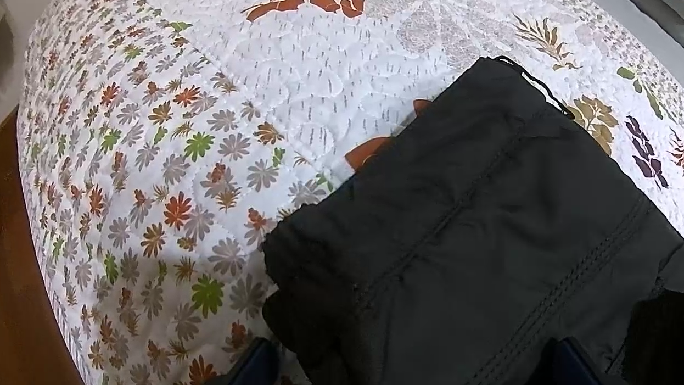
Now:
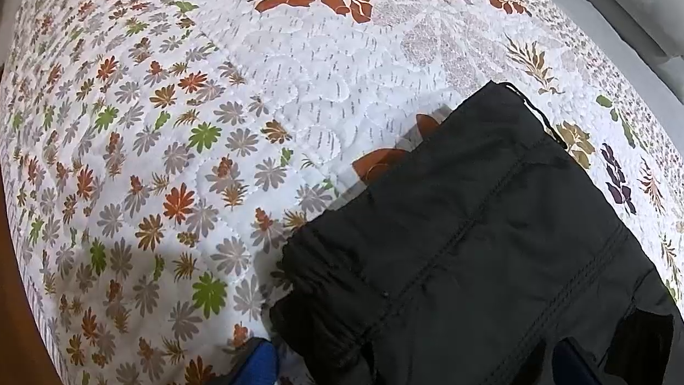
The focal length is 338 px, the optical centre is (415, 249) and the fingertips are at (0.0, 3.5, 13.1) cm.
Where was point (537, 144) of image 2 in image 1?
[535, 116]
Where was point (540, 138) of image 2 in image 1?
[540, 109]
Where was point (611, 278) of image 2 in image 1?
[628, 259]
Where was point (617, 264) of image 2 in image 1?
[636, 243]
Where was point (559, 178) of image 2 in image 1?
[562, 152]
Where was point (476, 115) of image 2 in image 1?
[465, 93]
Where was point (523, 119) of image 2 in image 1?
[519, 91]
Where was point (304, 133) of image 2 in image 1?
[296, 132]
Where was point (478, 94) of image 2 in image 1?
[468, 72]
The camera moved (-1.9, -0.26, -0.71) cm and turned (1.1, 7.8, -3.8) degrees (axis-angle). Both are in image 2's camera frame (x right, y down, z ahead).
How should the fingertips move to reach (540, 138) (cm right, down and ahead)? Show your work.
Same point in image 1: (540, 109)
Lens distortion: large, but it mostly cancels out here
Corrected for the turn = (540, 109) rotated by (-1.1, -7.8, 3.8) degrees = (497, 129)
Disparity in x = 497 − 540 = -43 px
Pixels from centre = 497 − 415 = 82 px
Depth = (focal length × move right − pixels from centre × move ahead) / disparity = (338 × (-1.9) − 82 × (-0.71)) / (-43) = (-642.2 − (-58.22)) / (-43) = -583.98 / (-43) = 13.6 cm
Right of the camera ≈ 5.5 cm
Down from the camera ≈ -4.9 cm
From the fingertips = (right, down, depth) − fingertips = (5.5, -4.9, 13.6) − (0.0, 3.5, 13.1) = (5.5, -8.4, 0.5) cm
Between the fingers? no
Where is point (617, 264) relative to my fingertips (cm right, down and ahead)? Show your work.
Same point in image 1: (636, 243)
Lens distortion: too large to triangulate
Estimated depth ≈ 14.3 cm
Right of the camera ≈ 9.8 cm
Down from the camera ≈ 0.7 cm
From the fingertips = (right, down, depth) − fingertips = (9.8, 0.7, 14.3) − (0.0, 3.5, 13.1) = (9.8, -2.8, 1.2) cm
Between the fingers? no
